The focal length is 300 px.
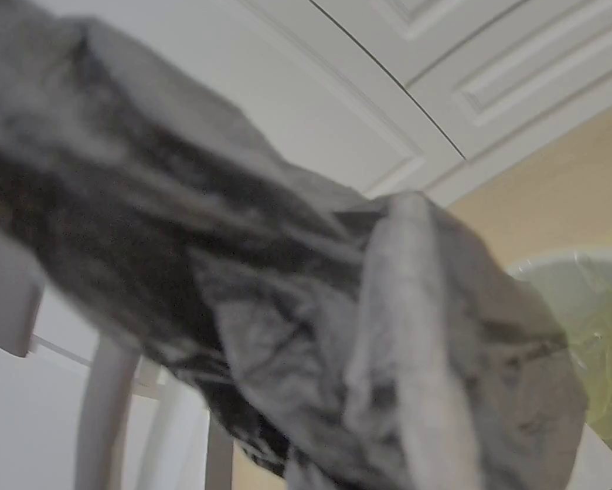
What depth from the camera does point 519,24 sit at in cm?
29.6

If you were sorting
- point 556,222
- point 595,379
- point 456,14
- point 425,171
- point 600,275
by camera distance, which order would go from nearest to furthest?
point 600,275, point 595,379, point 456,14, point 556,222, point 425,171

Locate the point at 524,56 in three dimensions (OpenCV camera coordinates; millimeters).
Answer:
(292, -286, 326)

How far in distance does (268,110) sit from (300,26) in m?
0.135

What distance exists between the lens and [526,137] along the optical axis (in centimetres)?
42.7

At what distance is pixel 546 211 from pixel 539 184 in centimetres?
6.2

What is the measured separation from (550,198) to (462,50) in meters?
0.274

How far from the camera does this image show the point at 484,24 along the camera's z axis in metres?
0.311

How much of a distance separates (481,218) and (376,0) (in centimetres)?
39.8

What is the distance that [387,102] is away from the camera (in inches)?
16.89

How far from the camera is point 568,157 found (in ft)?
1.263

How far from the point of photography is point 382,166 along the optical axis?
0.521m

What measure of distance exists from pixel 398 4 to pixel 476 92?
0.174 metres

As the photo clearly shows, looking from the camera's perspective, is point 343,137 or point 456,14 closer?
point 456,14

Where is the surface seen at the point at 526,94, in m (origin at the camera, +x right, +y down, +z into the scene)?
(0.325, -0.249, 0.368)

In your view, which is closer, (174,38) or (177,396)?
(177,396)

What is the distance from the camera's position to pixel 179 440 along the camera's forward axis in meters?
0.243

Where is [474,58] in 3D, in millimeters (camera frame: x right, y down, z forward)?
(219, -271, 350)

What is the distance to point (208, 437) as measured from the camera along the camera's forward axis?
2.969 ft

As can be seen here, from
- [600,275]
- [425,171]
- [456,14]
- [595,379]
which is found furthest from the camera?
[425,171]

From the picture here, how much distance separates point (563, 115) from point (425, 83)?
0.846ft

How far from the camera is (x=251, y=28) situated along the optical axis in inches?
14.58

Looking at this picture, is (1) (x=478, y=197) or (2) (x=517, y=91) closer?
(2) (x=517, y=91)
